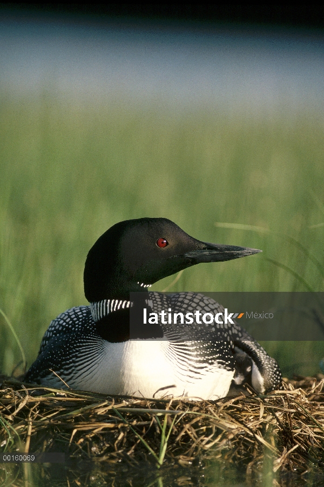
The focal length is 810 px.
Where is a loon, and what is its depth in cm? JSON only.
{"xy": [159, 343], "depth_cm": 96.8}
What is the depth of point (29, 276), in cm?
126.2
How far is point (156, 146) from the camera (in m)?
1.274
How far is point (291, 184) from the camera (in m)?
1.284
